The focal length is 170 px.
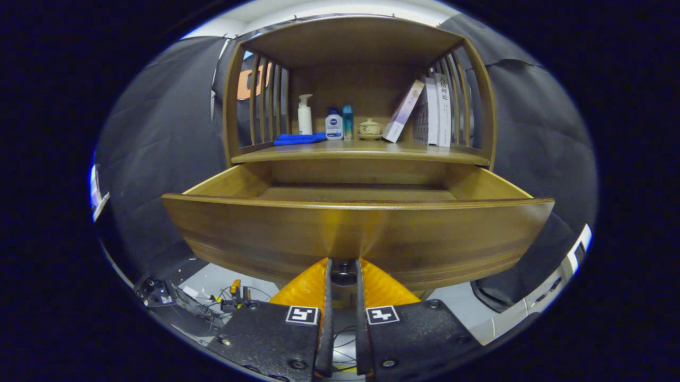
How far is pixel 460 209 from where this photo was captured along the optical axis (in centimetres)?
11.2

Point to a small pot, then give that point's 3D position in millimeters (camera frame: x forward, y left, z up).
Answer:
(369,129), at (493, -76, 231)

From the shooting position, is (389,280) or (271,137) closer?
(389,280)

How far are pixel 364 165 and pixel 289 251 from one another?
0.325 m

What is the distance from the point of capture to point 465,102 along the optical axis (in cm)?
26.0

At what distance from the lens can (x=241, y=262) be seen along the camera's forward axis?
160 millimetres

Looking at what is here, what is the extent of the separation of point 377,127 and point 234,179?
1.426ft

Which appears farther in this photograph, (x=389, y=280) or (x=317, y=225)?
(x=317, y=225)

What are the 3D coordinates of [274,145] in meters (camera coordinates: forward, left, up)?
(0.473, 0.214, 0.170)

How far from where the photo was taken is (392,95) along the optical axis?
0.493 meters

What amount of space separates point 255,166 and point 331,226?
0.327 meters

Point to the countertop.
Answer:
(361, 151)

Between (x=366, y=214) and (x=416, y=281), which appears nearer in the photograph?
(x=366, y=214)

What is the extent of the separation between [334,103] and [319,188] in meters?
0.373

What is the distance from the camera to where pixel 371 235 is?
12.6 centimetres

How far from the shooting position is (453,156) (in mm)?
252

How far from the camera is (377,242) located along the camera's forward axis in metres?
0.129

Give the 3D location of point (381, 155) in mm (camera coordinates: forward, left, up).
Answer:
(267, -59, 72)

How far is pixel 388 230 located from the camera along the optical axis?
123mm
